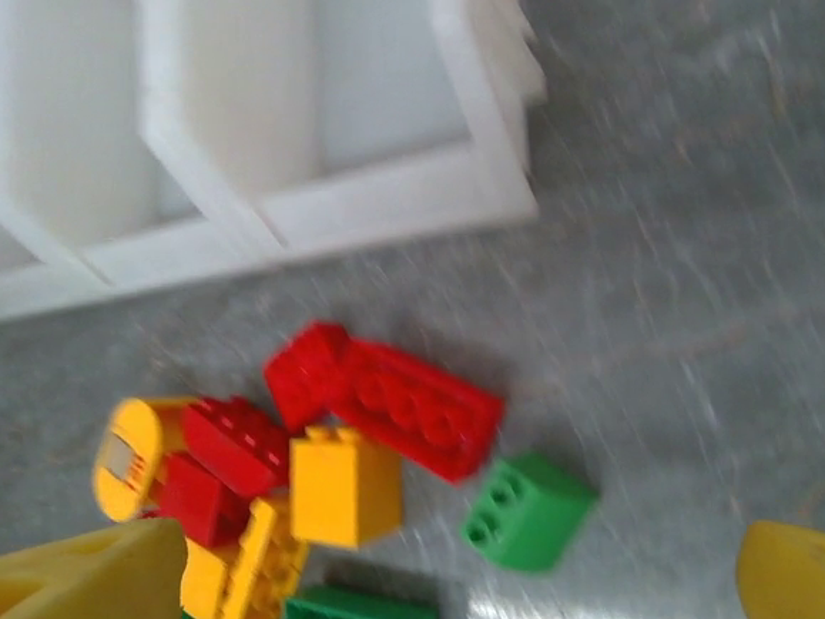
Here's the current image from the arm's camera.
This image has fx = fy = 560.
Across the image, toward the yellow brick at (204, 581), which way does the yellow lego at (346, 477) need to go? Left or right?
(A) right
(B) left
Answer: (B)
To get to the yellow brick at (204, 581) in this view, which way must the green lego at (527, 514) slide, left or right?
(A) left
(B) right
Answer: (A)
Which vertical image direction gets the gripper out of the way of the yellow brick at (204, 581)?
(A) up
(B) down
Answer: (A)
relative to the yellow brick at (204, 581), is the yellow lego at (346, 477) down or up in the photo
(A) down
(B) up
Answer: (B)
